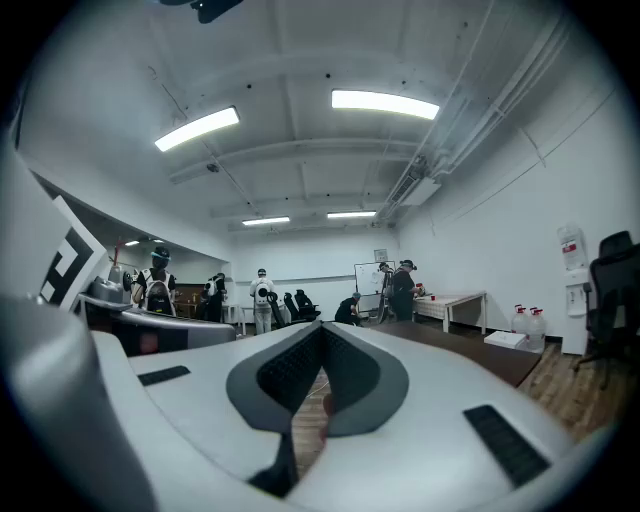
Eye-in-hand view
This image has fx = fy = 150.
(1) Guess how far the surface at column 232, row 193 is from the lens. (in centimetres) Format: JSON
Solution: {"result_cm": 352.0}
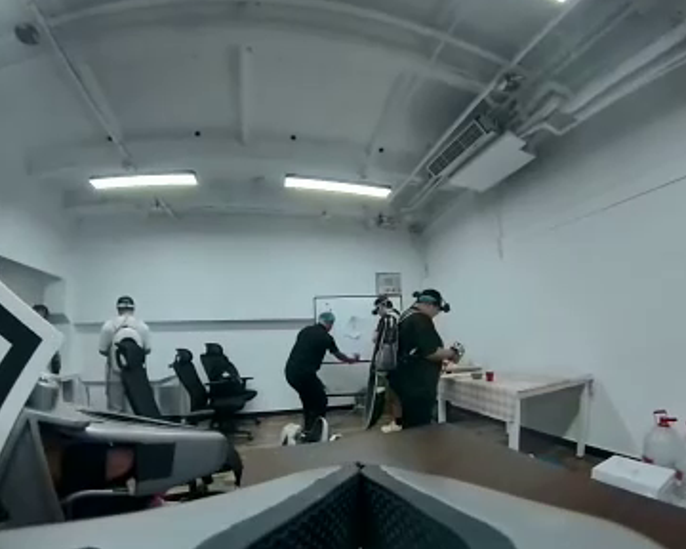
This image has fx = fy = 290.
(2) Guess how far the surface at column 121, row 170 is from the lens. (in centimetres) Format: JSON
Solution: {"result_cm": 318.2}
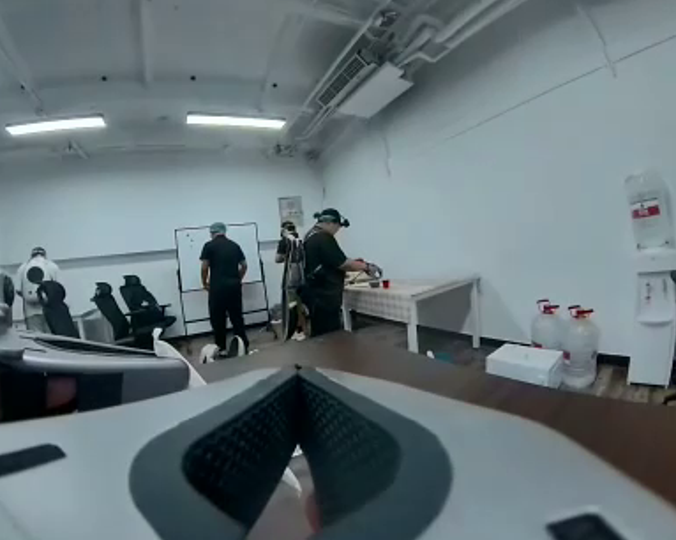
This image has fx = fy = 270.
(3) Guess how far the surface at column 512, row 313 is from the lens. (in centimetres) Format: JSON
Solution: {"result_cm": 245.0}
